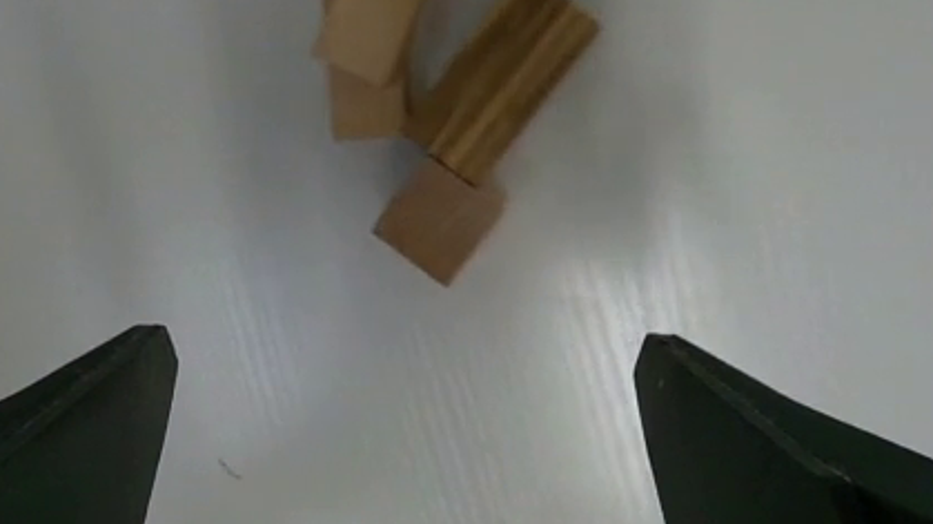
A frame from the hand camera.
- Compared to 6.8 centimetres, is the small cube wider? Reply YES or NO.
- NO
